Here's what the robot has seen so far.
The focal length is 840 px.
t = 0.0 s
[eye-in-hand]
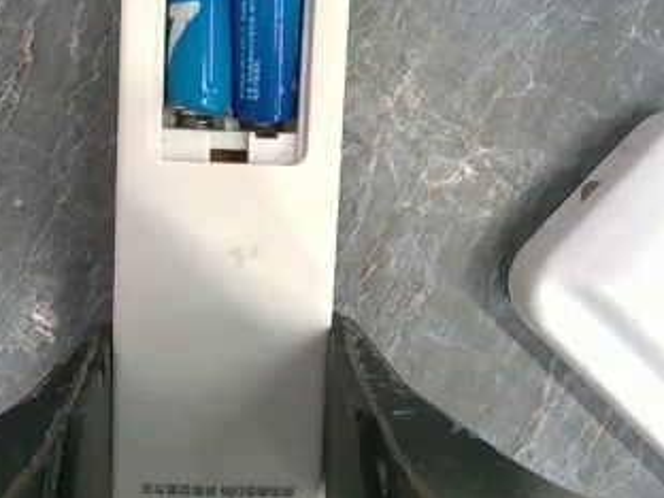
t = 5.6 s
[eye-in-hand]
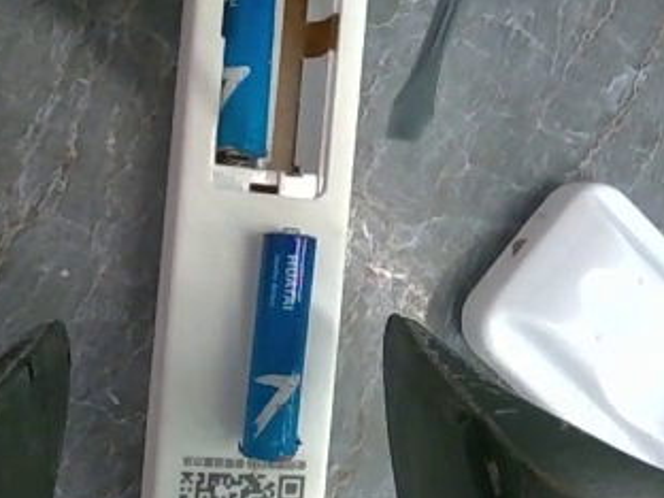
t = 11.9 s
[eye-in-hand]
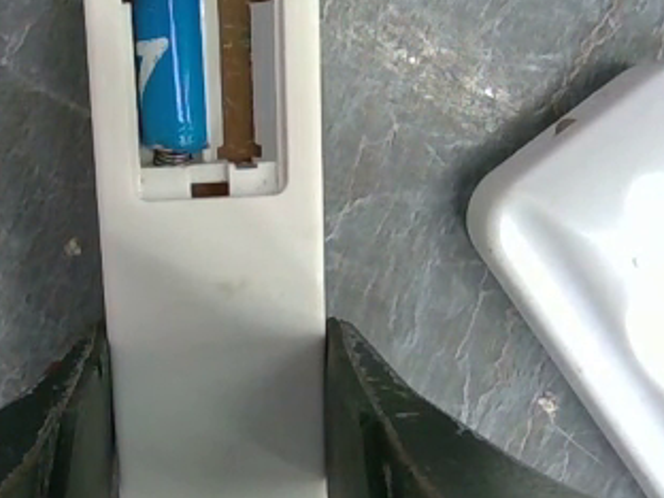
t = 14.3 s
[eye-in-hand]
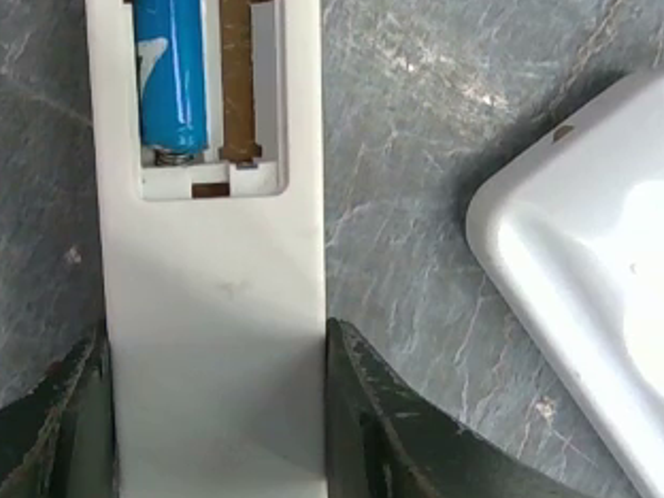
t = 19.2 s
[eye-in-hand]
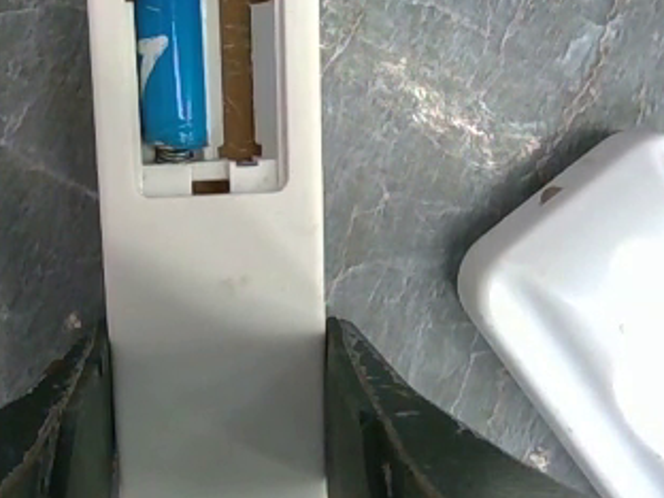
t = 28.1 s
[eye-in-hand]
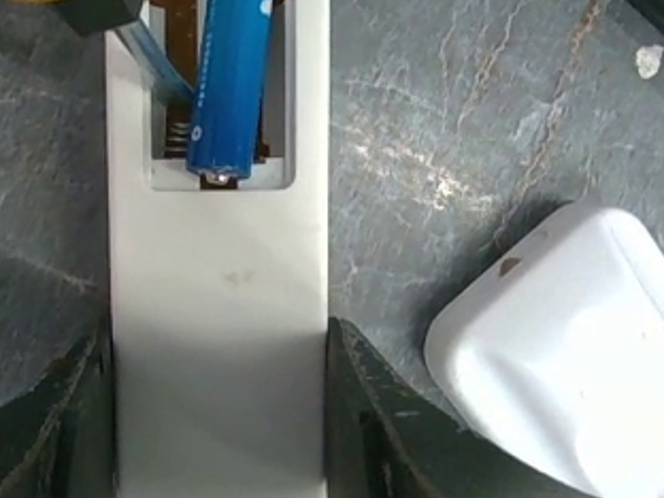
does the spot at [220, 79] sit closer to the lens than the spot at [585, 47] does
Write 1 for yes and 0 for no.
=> 1
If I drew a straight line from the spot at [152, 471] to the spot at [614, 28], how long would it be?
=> About 4.9 inches.
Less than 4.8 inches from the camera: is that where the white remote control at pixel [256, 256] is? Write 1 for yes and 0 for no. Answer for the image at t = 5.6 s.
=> 0
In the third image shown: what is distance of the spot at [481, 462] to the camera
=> About 3.5 inches.
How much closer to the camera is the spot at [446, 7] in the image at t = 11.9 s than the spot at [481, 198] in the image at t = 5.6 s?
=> 2.0 inches.
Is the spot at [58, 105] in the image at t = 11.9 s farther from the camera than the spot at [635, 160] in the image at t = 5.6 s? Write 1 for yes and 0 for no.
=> 0
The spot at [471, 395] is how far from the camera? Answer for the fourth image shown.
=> About 6.5 inches.
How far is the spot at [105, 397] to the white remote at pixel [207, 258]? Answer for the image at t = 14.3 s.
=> About 1.0 inches.
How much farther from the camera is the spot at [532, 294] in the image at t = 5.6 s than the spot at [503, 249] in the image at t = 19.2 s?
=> 1.5 inches.
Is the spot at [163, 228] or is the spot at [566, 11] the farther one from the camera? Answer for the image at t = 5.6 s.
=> The spot at [566, 11].
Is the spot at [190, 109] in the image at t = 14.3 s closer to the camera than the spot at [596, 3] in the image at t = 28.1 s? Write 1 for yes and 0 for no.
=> 1
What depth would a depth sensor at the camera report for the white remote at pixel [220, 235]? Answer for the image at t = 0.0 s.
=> About 5.1 inches.
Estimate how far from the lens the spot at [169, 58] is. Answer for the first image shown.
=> About 5.0 inches.
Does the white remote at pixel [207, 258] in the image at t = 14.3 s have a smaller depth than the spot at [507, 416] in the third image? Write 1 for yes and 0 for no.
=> 1
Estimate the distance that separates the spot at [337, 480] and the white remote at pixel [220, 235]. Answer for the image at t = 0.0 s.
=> About 1.6 inches.
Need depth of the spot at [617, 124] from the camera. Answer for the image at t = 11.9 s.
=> About 5.6 inches.
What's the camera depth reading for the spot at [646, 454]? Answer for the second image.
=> About 7.7 inches.
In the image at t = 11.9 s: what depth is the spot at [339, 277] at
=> About 6.1 inches.
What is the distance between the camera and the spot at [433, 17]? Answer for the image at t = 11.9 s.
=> About 5.9 inches.
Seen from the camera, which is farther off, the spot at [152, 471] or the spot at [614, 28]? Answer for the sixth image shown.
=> The spot at [614, 28].
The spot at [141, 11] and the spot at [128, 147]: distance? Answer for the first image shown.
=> About 0.8 inches.
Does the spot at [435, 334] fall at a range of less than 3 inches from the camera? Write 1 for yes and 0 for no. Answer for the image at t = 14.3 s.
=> 0
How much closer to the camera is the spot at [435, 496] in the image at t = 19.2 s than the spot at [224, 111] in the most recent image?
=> 2.0 inches.
